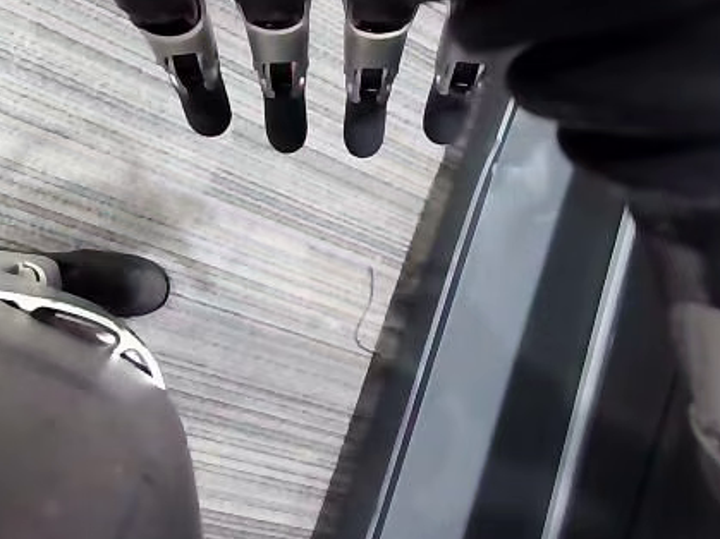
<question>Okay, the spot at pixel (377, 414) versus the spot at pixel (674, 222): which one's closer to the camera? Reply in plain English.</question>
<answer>That's the spot at pixel (674, 222).</answer>
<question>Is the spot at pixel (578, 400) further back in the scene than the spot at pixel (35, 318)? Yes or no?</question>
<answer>Yes</answer>
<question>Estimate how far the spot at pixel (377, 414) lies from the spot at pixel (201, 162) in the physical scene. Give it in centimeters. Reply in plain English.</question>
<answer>roughly 35.7 cm</answer>
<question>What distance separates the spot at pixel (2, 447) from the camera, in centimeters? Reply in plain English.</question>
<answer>11.2 cm, roughly.</answer>
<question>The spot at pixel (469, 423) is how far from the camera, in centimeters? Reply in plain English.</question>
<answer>It's roughly 55.0 cm from the lens.</answer>
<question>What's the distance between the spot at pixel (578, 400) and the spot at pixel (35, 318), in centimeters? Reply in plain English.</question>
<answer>It comes to 56.3 cm.</answer>
